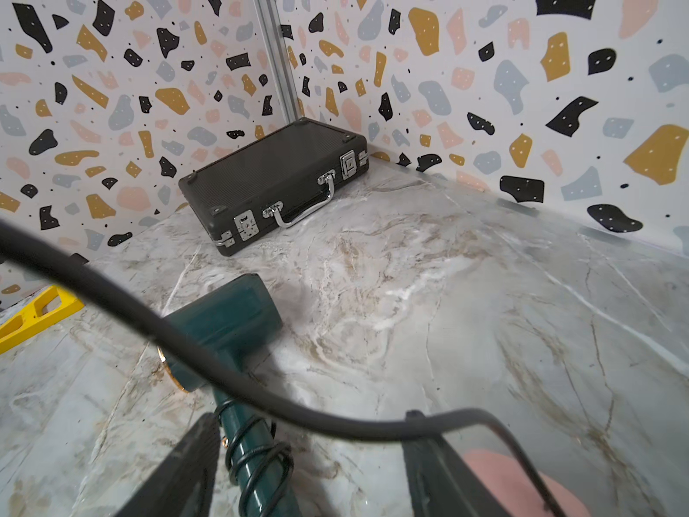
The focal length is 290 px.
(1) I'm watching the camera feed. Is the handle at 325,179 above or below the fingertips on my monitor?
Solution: above
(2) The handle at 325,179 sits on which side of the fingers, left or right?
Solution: right
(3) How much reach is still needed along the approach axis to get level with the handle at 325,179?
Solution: around 417 millimeters
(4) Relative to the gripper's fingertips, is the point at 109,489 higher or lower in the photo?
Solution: lower
